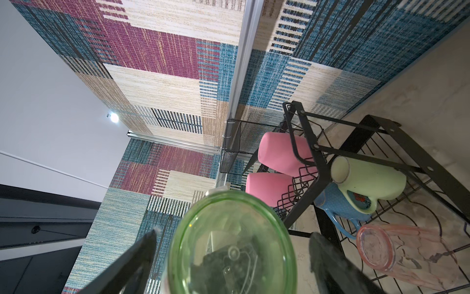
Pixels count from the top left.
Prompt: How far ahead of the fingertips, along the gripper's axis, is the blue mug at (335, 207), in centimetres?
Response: 21.9 centimetres.

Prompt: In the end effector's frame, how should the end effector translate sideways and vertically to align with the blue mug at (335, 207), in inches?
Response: Right: 9.2 inches, then down: 7.8 inches.

